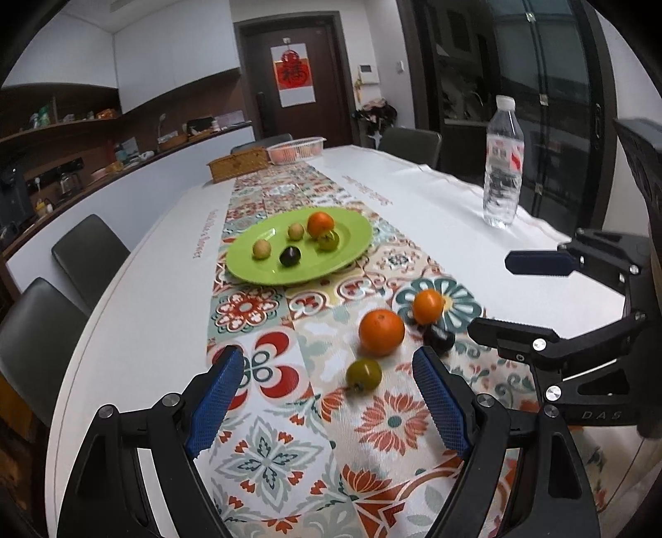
Range to pixel x=226, y=146? Tell me briefly.
From where the picture was taken, pixel x=226, y=146 is about 163.8 cm away.
Can you tell how far pixel x=248, y=211 is from the camera? Tell me briefly.
The camera sees pixel x=248, y=211 at a depth of 55.9 cm.
Does pixel x=406, y=265 appear closer to the camera than pixel x=537, y=376 in this picture? Return a boolean.
false
Need the closer of pixel x=400, y=416 and pixel x=428, y=126 to the camera. Tell me briefly.
Looking at pixel x=400, y=416 and pixel x=428, y=126, what sits nearer the lens is pixel x=400, y=416.
Range to pixel x=144, y=357? Tell me briefly.
Pixel x=144, y=357 is at a depth of 23.9 cm.
I need the actual distance from pixel x=428, y=126 to pixel x=537, y=376, not the on-screen one. Tell me briefly.
Going straight from pixel x=428, y=126 to pixel x=537, y=376 covers 209.7 cm.
